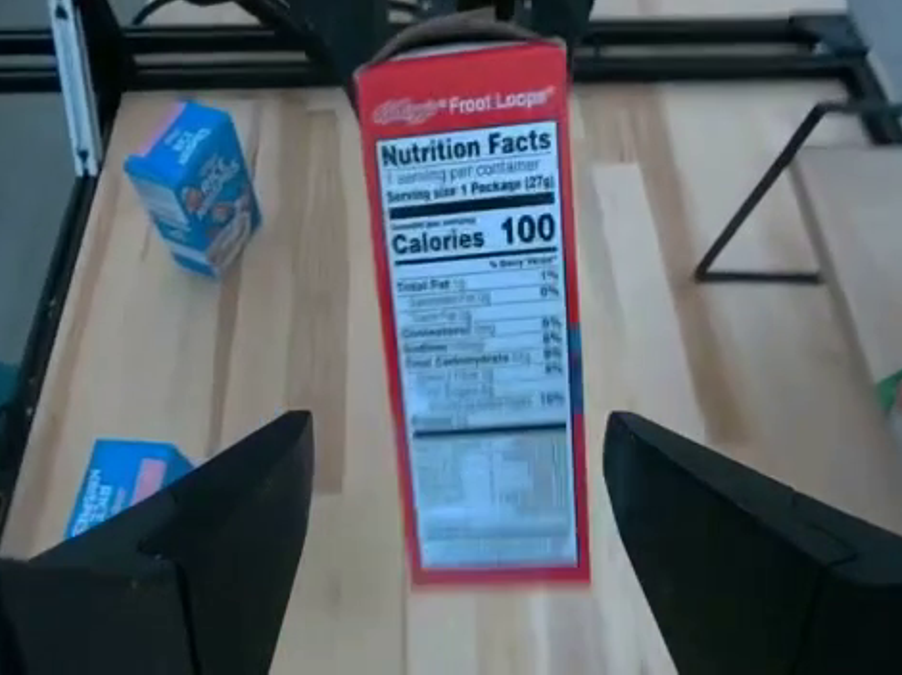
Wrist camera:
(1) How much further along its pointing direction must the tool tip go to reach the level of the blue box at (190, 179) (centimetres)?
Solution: 34.2cm
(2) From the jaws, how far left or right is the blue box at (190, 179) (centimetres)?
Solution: left 16.0cm
